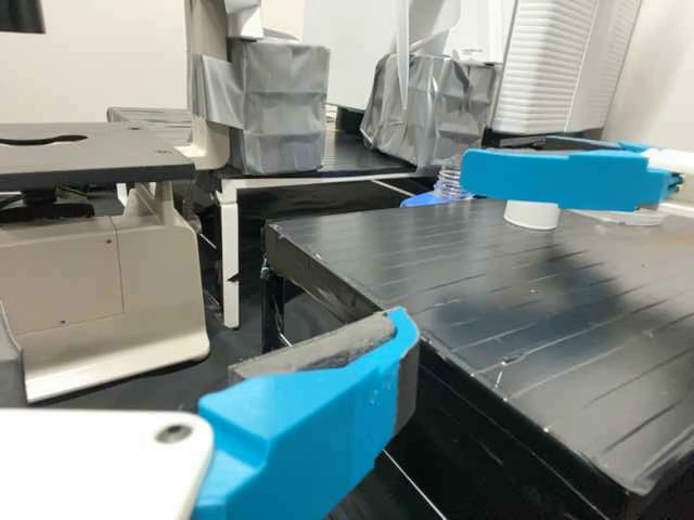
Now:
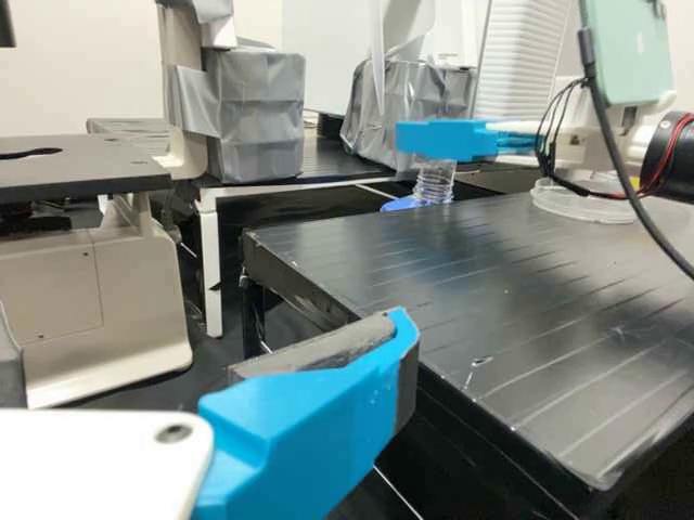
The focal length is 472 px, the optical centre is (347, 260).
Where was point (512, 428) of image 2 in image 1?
[545, 429]
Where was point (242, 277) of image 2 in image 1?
[263, 269]
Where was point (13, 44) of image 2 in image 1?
[42, 30]
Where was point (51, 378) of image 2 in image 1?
[71, 364]
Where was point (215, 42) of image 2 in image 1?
[241, 33]
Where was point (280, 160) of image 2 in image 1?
[301, 153]
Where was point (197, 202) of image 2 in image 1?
[219, 192]
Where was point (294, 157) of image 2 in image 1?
[315, 150]
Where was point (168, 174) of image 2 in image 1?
[192, 164]
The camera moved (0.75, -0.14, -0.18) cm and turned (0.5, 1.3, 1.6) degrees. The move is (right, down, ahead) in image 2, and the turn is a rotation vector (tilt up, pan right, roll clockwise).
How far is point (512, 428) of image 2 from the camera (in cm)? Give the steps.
Same point in image 1: (545, 429)
Lens distortion: small
With the camera's turn undone = (545, 429) rotated by (-0.5, -1.3, -1.6) degrees = (538, 427)
Parallax in x = 538 − 512 = 26 px
Pixels from centre = 538 − 347 = 191 px
Depth = (focal length × move right − pixels from centre × move ahead) ÷ parallax = (472 × 0.75 − 191 × (-0.18)) ÷ 26 = (354 − (-34.38)) ÷ 26 = 388.38 ÷ 26 = 14.9 cm
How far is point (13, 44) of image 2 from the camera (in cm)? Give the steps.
Same point in image 1: (42, 30)
Lens distortion: small
With the camera's turn undone = (42, 30) rotated by (-0.5, -1.3, -1.6) degrees = (22, 40)
Parallax in x = 22 − 13 = 9 px, too small to triangulate
Estimated depth ≈ 32.7 cm
